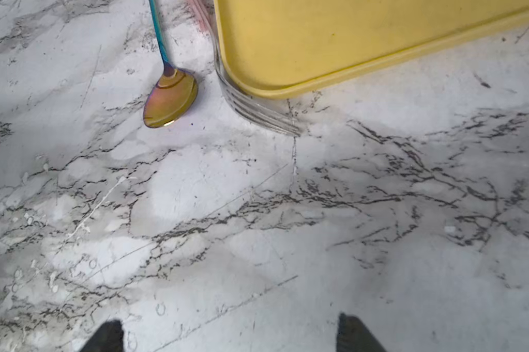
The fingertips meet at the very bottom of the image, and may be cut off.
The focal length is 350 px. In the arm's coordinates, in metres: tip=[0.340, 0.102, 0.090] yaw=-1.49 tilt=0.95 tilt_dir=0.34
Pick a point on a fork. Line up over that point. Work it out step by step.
Fork: at (247, 105)
Going straight down, the gripper lands at: (285, 335)
Error right in the image: about -0.013 m
Error up in the image: about 0.113 m
Image right, in the arm's axes = (cos(yaw), sin(yaw)) = (cos(-1.49), sin(-1.49)) = (0.081, -0.997)
Image up, in the arm's axes = (-sin(yaw), cos(yaw)) = (0.997, 0.081)
Move = error right * image right + error up * image up = -0.013 * (0.081, -0.997) + 0.113 * (0.997, 0.081) = (0.112, 0.022) m
New position = tip + move = (0.340, 0.102) + (0.112, 0.022) = (0.452, 0.124) m
Distance to move = sqrt(0.112^2 + 0.022^2) = 0.114 m
Already lined up (within 0.02 m)? 0.114 >= 0.02, so no
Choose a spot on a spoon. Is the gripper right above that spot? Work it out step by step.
Spoon: at (175, 92)
Going straight down, the gripper lands at: (285, 335)
Error right in the image: about -0.060 m
Error up in the image: about 0.129 m
Image right, in the arm's axes = (cos(yaw), sin(yaw)) = (cos(-1.49), sin(-1.49)) = (0.081, -0.997)
Image up, in the arm's axes = (-sin(yaw), cos(yaw)) = (0.997, 0.081)
Move = error right * image right + error up * image up = -0.060 * (0.081, -0.997) + 0.129 * (0.997, 0.081) = (0.124, 0.070) m
New position = tip + move = (0.340, 0.102) + (0.124, 0.070) = (0.464, 0.172) m
Distance to move = sqrt(0.124^2 + 0.070^2) = 0.142 m
Lined up (within 0.02 m)? 0.142 >= 0.02, so no
